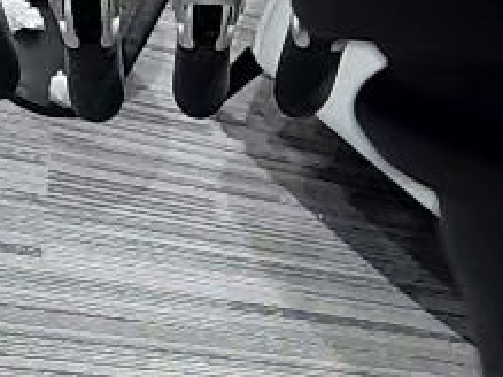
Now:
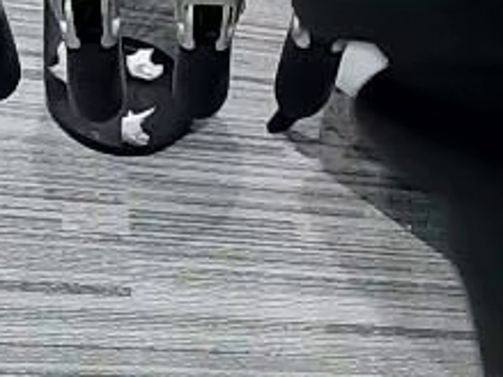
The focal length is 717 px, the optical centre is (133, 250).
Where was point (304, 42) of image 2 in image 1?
on the gripper
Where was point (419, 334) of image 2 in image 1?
[317, 318]
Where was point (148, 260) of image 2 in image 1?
[62, 223]
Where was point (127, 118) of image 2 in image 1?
[56, 78]
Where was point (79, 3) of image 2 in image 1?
on the gripper
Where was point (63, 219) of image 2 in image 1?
out of view
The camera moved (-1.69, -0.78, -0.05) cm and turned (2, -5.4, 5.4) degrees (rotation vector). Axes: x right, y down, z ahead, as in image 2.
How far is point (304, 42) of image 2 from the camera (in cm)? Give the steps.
Match in image 1: it moves with the camera, so can't triangulate
Depth by eye ≈ 17.1 cm
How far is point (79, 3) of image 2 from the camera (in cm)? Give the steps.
Match in image 1: it moves with the camera, so can't triangulate
Depth by eye ≈ 16.6 cm
